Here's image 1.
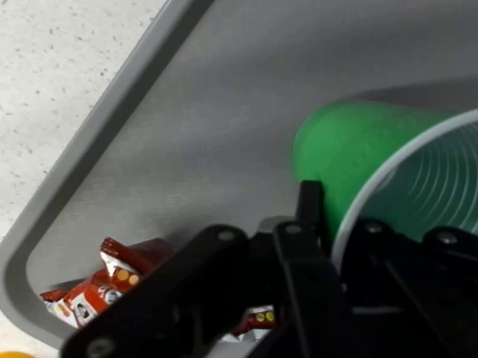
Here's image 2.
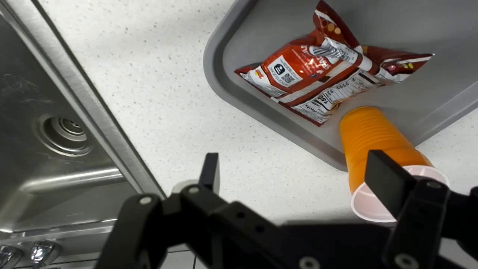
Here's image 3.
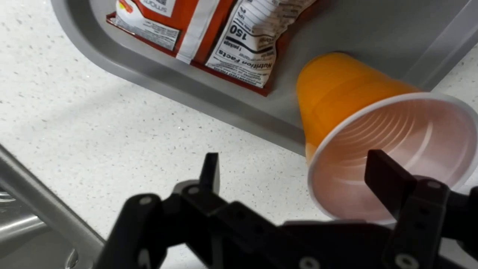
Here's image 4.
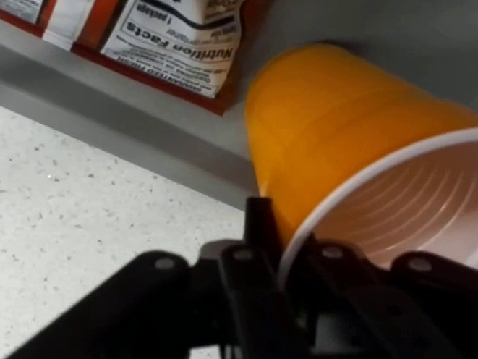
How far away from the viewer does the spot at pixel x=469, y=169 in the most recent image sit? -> Depth: 0.193 m.
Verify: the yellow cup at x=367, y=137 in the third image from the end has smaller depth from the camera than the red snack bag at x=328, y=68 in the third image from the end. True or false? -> false
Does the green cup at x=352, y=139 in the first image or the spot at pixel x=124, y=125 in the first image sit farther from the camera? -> The spot at pixel x=124, y=125 in the first image, by depth.
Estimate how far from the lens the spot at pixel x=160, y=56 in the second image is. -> I'd estimate 0.319 m.
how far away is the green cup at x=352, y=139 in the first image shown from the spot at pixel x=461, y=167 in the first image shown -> Estimated: 0.068 m.
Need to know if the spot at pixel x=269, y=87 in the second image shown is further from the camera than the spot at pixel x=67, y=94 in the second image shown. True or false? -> false
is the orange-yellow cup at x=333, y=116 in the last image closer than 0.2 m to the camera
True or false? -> true
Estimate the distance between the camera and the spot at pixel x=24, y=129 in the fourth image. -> Roughly 0.248 m from the viewpoint.
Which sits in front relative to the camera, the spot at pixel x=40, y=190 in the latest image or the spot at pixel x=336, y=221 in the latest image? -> Should be the spot at pixel x=336, y=221 in the latest image.
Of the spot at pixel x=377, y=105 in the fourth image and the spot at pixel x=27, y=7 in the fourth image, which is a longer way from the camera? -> The spot at pixel x=27, y=7 in the fourth image.
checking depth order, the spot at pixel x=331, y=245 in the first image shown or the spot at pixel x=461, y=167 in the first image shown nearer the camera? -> The spot at pixel x=331, y=245 in the first image shown is closer.
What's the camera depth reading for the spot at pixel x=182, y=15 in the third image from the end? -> Its depth is about 0.289 m.
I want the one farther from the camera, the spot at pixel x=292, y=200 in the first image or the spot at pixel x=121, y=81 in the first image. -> I think the spot at pixel x=121, y=81 in the first image.
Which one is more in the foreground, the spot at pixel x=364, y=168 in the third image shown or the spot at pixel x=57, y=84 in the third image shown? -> That would be the spot at pixel x=364, y=168 in the third image shown.
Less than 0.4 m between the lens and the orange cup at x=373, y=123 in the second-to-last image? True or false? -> true
